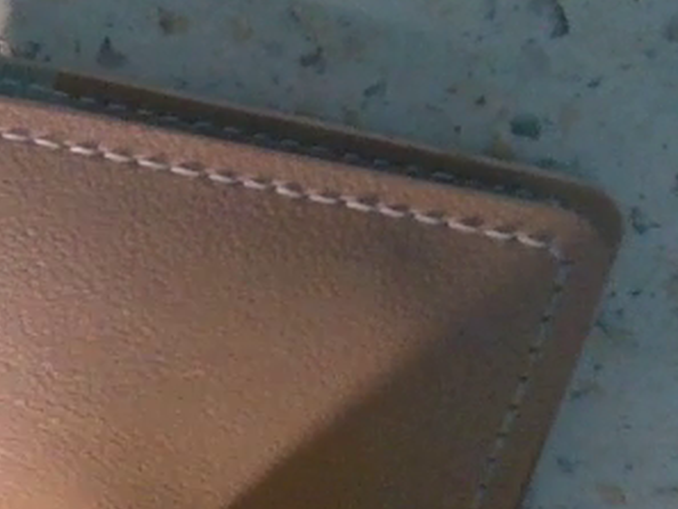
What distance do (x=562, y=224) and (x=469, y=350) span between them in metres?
0.013

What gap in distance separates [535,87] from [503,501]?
0.130ft

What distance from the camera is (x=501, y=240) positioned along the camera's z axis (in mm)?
78

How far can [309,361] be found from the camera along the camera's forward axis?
3.17 inches

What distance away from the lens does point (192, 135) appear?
75mm

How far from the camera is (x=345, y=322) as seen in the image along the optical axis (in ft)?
0.261

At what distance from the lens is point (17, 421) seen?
0.082m

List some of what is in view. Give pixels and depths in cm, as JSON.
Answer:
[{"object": "card holder", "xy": [192, 370], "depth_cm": 8.0}]

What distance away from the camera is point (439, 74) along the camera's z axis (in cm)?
9.1

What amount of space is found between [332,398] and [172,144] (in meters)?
0.027

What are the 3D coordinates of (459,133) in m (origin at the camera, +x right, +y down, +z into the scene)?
(0.012, -0.012, 0.093)

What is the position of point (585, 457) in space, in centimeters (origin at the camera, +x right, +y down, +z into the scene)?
(2.7, 2.3, 10.3)

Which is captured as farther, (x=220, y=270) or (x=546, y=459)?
(x=546, y=459)

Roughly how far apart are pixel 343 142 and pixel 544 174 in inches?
0.74

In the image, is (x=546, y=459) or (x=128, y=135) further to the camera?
(x=546, y=459)

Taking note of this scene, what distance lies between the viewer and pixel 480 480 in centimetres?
8.5

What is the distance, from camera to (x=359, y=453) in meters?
0.083
